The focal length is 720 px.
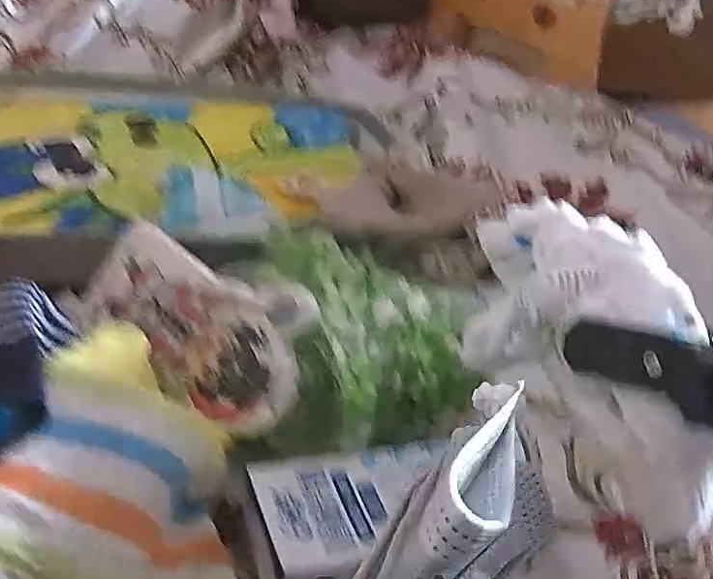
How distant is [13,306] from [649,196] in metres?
0.435

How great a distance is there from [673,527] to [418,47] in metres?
0.598

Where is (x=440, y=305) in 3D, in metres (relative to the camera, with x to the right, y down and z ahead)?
(0.041, 0.008, 0.357)

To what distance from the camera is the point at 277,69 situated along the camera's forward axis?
2.502ft

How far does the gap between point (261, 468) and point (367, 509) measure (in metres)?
0.044

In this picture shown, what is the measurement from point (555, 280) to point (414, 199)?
23.6 centimetres

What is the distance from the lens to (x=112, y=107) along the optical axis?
1.833ft

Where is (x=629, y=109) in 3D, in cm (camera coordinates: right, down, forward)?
(23.6, -16.6, 59.7)

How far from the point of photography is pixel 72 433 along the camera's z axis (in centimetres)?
19.8

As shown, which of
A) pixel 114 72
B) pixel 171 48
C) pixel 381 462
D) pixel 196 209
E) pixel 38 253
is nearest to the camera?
pixel 381 462

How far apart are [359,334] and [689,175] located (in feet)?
1.082

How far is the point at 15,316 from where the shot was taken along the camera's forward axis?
0.226 metres

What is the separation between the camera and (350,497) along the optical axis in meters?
0.268

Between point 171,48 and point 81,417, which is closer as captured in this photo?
point 81,417

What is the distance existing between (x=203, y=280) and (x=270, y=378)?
0.047 metres

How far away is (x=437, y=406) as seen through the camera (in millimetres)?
327

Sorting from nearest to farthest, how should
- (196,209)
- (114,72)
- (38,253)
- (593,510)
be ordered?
(593,510) < (38,253) < (196,209) < (114,72)

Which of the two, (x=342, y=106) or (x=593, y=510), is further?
(x=342, y=106)

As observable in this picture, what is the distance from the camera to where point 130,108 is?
22.22 inches

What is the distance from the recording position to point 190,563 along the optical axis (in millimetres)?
223

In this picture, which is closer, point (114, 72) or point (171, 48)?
point (114, 72)

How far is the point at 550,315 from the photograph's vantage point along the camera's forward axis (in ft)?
0.764

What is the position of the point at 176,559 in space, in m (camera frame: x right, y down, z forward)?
(-0.058, 0.084, 0.213)
